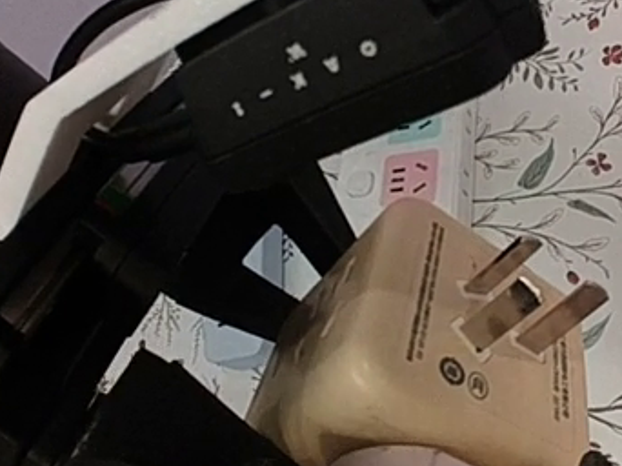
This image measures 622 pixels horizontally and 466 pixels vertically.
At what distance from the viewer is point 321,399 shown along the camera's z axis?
0.344 feet

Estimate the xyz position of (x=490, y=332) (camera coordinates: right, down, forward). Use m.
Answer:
(0.034, 0.020, 0.116)

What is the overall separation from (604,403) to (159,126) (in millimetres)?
252

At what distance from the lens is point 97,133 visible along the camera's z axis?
0.114 metres

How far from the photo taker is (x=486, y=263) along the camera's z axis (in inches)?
5.21

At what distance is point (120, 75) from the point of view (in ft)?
0.268

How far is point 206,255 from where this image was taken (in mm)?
149

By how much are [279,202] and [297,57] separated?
7.6 cm

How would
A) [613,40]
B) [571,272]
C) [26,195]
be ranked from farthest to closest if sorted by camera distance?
[613,40] → [571,272] → [26,195]

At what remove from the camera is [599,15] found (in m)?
0.357

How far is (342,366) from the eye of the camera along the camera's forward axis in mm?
102

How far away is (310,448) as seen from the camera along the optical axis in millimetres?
109

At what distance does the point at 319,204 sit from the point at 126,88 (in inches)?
2.56

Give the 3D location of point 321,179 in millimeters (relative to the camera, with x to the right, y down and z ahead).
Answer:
(3, -14, 157)

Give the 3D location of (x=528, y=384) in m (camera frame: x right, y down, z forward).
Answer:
(0.041, 0.030, 0.112)

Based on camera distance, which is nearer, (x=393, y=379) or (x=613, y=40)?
(x=393, y=379)

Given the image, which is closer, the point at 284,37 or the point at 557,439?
the point at 284,37

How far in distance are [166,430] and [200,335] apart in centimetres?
32.5

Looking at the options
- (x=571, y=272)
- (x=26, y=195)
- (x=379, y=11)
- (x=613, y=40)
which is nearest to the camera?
(x=379, y=11)

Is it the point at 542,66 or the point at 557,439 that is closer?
the point at 557,439

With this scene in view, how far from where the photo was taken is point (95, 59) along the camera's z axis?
8.1 centimetres

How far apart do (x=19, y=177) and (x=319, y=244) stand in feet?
0.265
